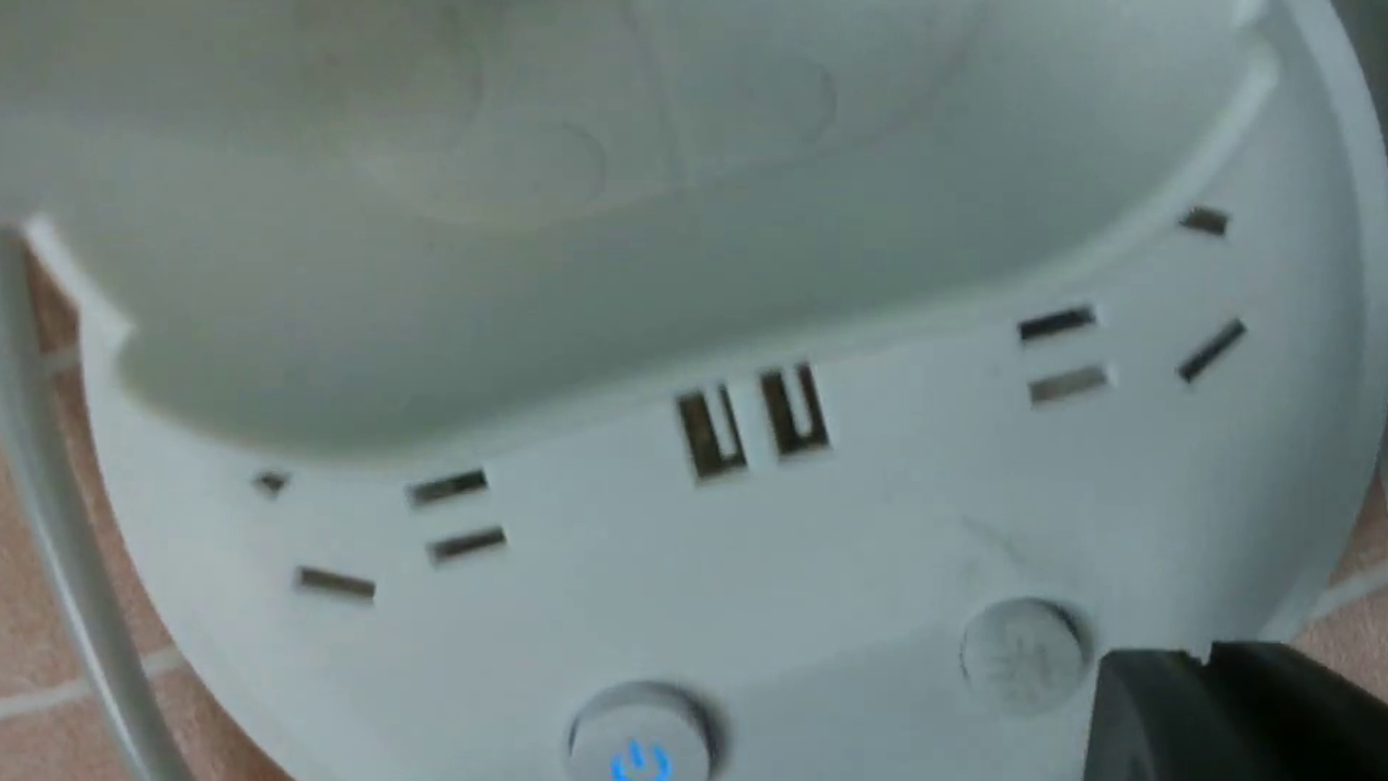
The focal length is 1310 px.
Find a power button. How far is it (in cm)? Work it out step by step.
Location: (639, 749)
Endpoints: (568, 754), (713, 754)
Apparent size = 713 - 568 = 145 px
Actual size ≈ 1.5 cm
Depth = focal length × actual size / apparent size = 1310 × 1.5 / 145 = 13.6 cm
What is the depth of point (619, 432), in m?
0.126
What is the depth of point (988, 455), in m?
0.131
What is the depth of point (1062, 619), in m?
0.135
